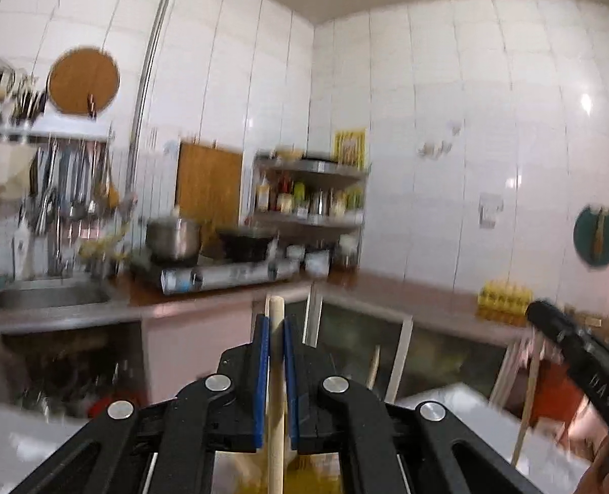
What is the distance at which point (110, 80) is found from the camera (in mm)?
1135

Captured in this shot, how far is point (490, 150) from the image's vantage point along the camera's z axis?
1.542 m

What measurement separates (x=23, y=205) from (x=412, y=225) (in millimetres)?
2099

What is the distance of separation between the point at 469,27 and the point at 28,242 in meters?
2.751

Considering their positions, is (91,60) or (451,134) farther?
(451,134)

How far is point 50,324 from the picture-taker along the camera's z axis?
25.83 inches

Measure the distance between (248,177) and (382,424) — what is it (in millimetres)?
1988

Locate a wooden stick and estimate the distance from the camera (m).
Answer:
(274,456), 0.099 m

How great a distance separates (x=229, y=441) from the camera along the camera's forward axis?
6.7cm

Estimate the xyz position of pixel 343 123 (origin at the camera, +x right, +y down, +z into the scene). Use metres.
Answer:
(0.299, -0.903, 2.168)

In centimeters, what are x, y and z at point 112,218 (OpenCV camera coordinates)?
(-90.2, -13.6, 127.8)

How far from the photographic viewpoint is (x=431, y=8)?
1.615 m

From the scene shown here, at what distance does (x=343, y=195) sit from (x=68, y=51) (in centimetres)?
185.1

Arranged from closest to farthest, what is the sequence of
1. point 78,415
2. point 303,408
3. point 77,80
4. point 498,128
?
point 303,408 < point 78,415 < point 77,80 < point 498,128

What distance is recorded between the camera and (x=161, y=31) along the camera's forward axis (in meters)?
1.287

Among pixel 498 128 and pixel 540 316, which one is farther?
pixel 498 128

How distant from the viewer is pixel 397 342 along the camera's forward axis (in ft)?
4.464

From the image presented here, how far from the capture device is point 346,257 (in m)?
2.037
